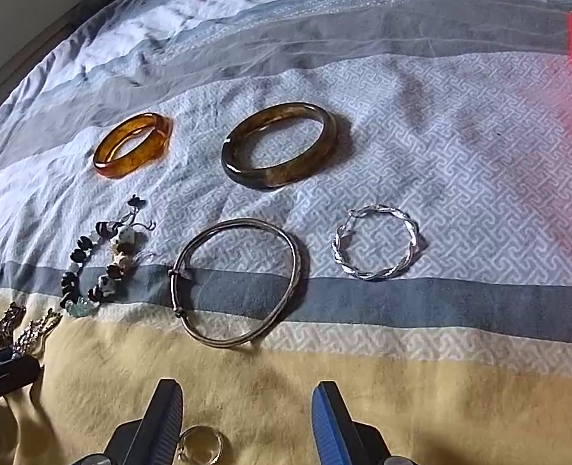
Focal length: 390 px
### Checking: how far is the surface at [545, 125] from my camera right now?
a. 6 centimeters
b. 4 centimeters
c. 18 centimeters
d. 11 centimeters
c

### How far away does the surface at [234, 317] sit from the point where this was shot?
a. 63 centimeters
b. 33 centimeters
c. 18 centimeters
c

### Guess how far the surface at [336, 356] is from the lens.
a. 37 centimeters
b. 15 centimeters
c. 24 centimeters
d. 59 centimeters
b

